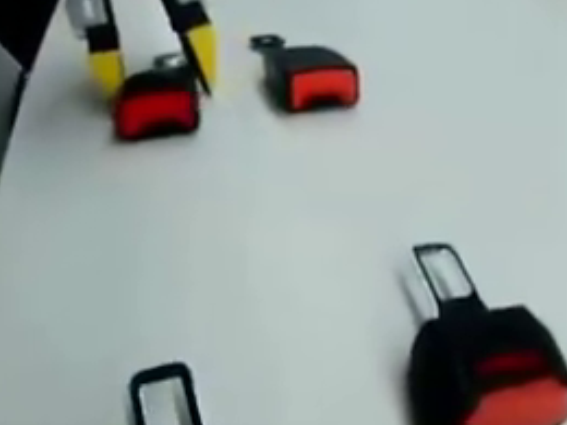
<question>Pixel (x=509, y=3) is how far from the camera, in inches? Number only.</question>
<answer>25.9</answer>
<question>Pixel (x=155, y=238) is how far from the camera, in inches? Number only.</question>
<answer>8.1</answer>
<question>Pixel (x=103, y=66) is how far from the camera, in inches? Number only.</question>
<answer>11.4</answer>
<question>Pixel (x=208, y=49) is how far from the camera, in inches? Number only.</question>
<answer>12.2</answer>
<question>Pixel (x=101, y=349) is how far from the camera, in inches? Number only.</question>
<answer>6.2</answer>
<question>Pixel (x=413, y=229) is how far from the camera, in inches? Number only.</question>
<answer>8.3</answer>
